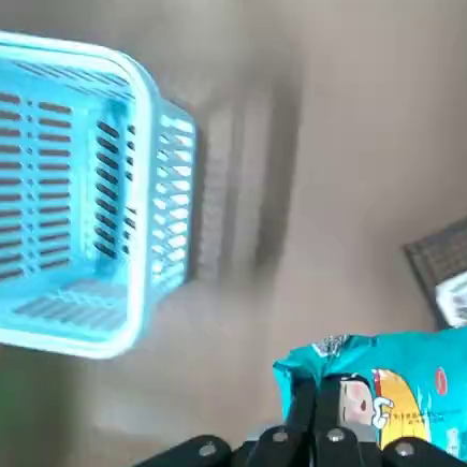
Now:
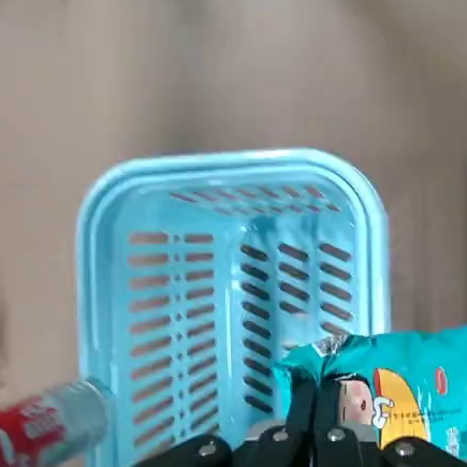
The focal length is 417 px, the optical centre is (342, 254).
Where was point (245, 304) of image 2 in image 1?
[99, 170]
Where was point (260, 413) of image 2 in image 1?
[107, 258]
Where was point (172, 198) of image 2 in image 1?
[15, 66]
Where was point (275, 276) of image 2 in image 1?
[123, 151]
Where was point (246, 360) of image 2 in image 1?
[97, 214]
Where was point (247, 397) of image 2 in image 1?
[97, 244]
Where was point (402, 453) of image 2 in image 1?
on the gripper
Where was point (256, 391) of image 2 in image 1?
[104, 240]
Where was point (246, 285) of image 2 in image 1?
[100, 154]
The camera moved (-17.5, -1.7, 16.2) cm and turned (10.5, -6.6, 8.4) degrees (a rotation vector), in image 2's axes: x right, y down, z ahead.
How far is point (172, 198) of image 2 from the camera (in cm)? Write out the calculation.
In image 1: (15, 66)
Lens distortion: small
Corrected for the turn = (15, 66) rotated by (-10.5, 6.6, -8.4) degrees = (85, 201)
Parallax in x = 85 - 172 = -87 px
Pixels from centre = 85 - 342 = -257 px
Depth = (focal length * move right - pixels from centre * move ahead) / parallax = (417 * (-17.5) - (-257) * 16.2) / (-87) = (-7297.5 - (-4163.4)) / (-87) = -3134.1 / (-87) = 36.0 cm
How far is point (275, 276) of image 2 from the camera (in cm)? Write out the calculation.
In image 1: (123, 151)
Lens distortion: small
Corrected for the turn = (123, 151) rotated by (-10.5, 6.6, -8.4) degrees = (178, 259)
Parallax in x = 178 - 275 = -97 px
Pixels from centre = 178 - 342 = -164 px
Depth = (focal length * move right - pixels from centre * move ahead) / parallax = (417 * (-17.5) - (-164) * 16.2) / (-97) = (-7297.5 - (-2656.8)) / (-97) = -4640.7 / (-97) = 47.8 cm
